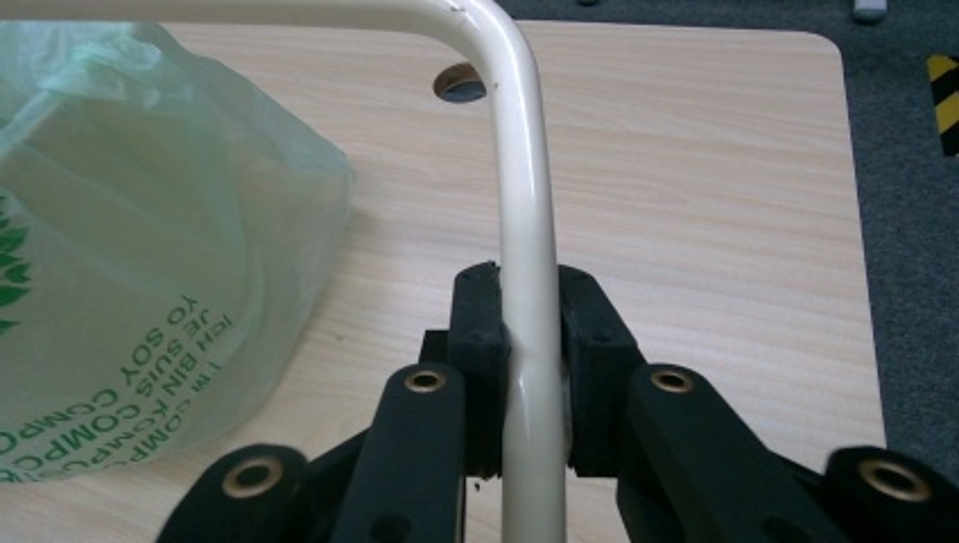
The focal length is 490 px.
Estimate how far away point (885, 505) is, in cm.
5.2
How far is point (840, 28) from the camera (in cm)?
132.3
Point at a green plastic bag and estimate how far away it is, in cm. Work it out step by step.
Location: (175, 188)
Endpoints: (176, 44), (176, 446)
Apparent span = 446 - 44 = 402 px
Actual span: about 16.8 cm
Distance from the camera = focal length * actual span / apparent span = 490 * 16.8 / 402 = 20.5 cm
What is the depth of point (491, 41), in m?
0.10
